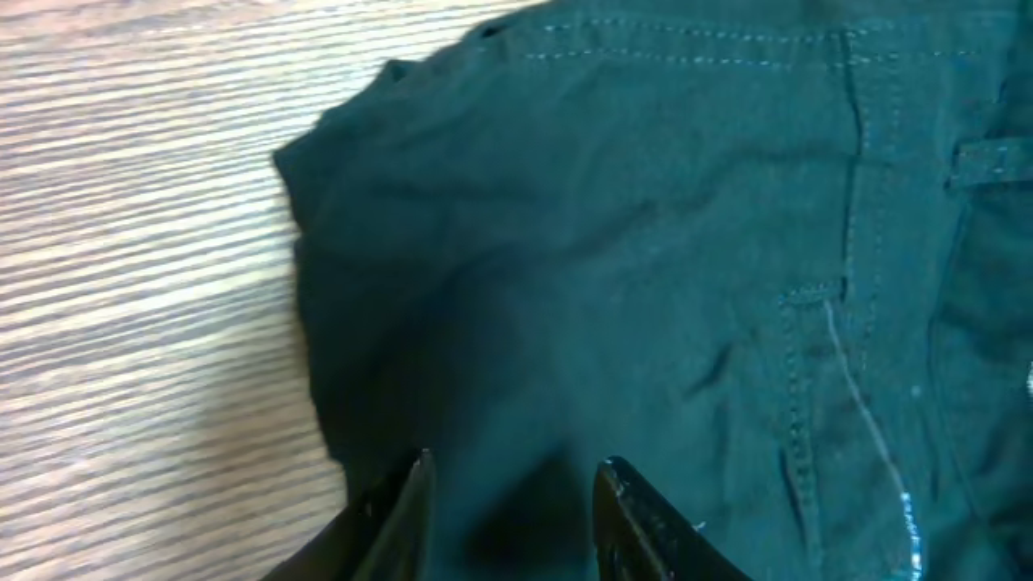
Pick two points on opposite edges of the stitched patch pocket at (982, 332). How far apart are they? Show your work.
Actual span ≈ 15.2 cm
Endpoints: (982, 142), (982, 518)
Span in the image = 518 − 142 = 376 px
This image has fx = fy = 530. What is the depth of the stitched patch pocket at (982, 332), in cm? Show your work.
Depth = focal length × actual span ÷ span in the image = 530 × 15.2 ÷ 376 = 21.4 cm
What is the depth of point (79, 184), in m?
0.143
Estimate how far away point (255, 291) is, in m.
0.150
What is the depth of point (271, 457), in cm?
14.7
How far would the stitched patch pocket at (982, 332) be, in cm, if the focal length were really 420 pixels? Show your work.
Depth = focal length × actual span ÷ span in the image = 420 × 15.2 ÷ 376 = 17.0 cm
